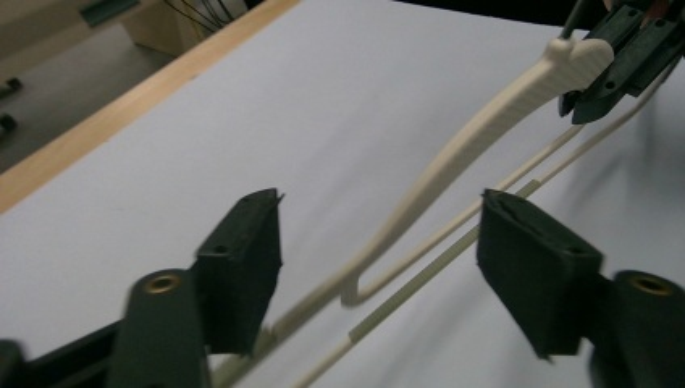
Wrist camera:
**Question:** What's the depth to the spot at column 99, row 59? A rough figure will do.
**Answer:** About 1774 mm

**Question:** What's the depth to the spot at column 333, row 243? A rough figure will do.
**Answer:** About 264 mm

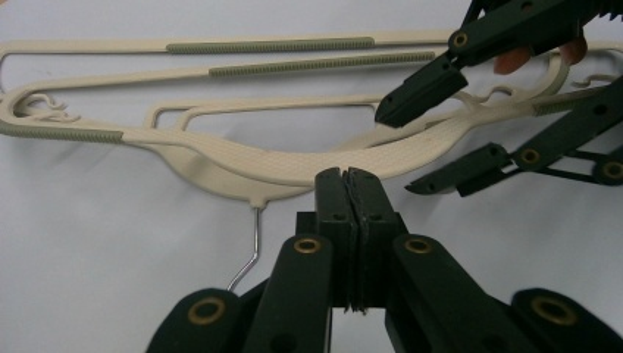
**Question:** What's the depth to the spot at column 301, row 122? A rough figure will do.
**Answer:** About 205 mm

**Question:** What's the depth to the spot at column 38, row 309? A rough figure will do.
**Answer:** About 161 mm

